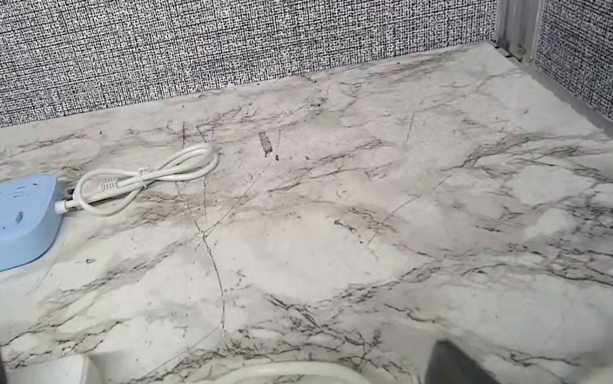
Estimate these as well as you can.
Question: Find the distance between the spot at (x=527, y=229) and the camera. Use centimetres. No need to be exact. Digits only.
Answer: 35

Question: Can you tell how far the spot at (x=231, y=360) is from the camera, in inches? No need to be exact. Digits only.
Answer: 11

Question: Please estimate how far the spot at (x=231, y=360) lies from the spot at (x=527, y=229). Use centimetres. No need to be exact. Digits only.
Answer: 23

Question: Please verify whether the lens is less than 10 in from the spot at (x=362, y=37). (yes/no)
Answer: no

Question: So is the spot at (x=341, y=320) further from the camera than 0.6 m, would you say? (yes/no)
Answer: no

